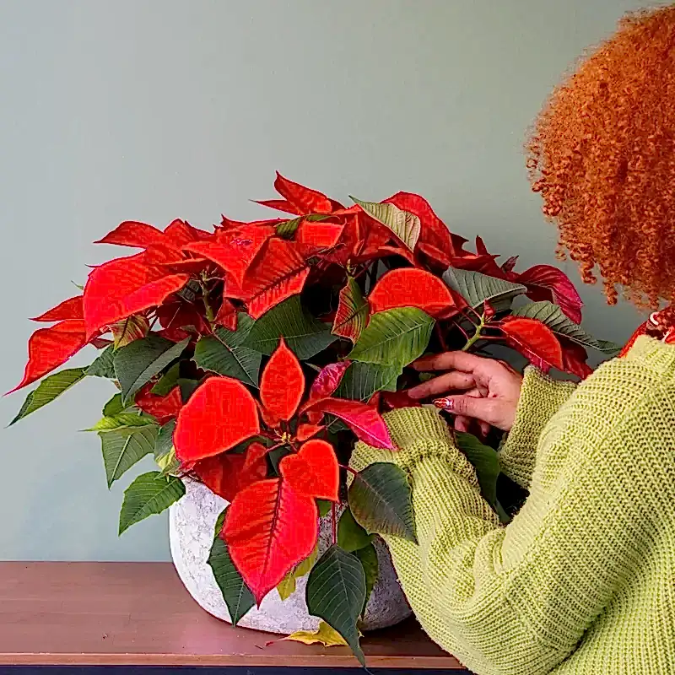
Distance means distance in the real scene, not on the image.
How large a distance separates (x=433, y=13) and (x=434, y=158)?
0.18 metres

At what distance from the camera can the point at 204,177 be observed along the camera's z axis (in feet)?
3.48

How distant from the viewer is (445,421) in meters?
0.78

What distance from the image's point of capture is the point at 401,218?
2.57 ft

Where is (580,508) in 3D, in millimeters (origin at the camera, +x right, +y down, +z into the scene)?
(179, 126, 587)

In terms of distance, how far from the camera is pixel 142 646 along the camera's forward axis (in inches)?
33.6

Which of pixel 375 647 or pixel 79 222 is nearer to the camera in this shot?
pixel 375 647

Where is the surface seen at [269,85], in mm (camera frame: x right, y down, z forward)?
(-89, -329, 1044)

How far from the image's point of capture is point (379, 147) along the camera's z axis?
106cm

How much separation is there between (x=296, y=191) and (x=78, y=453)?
1.67 feet

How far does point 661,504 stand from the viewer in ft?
1.90

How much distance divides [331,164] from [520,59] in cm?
29

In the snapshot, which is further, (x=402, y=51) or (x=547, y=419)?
(x=402, y=51)

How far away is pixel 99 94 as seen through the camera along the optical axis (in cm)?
104

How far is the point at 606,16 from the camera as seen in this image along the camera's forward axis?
1.06m

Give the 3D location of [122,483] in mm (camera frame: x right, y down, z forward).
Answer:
(-297, 201, 1104)

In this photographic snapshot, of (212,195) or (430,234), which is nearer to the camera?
(430,234)

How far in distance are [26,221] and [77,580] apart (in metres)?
0.48

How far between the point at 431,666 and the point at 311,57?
748mm

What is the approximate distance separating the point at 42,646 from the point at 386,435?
1.52 feet

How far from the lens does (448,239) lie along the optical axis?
838 mm
